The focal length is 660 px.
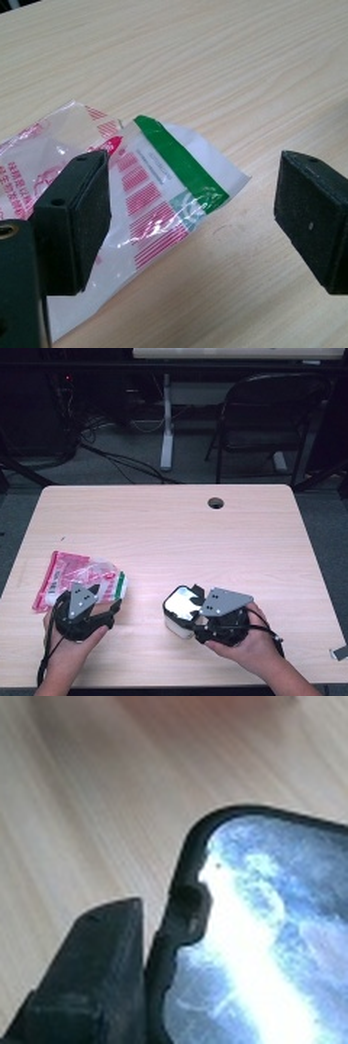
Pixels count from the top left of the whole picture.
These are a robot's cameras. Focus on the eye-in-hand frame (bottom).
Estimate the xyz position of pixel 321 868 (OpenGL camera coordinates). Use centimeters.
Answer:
(3.4, 0.0, -15.1)

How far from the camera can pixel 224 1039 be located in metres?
0.121

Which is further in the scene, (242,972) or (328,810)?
(328,810)

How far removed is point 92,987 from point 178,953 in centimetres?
5.8

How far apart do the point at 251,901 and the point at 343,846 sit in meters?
0.029

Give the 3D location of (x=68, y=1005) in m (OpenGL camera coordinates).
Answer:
(-0.011, -0.015, -0.072)

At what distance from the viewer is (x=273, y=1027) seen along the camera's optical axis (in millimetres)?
124

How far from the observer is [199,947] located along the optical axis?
13.5cm

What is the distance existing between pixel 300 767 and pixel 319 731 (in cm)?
3.0

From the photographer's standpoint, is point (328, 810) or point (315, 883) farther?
point (328, 810)

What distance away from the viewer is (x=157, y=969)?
131mm

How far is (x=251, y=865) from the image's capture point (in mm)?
150

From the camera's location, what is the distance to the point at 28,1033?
0.073 m

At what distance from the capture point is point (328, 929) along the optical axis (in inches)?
5.53

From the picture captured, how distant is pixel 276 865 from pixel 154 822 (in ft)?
0.410

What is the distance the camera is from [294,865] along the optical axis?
5.94 inches
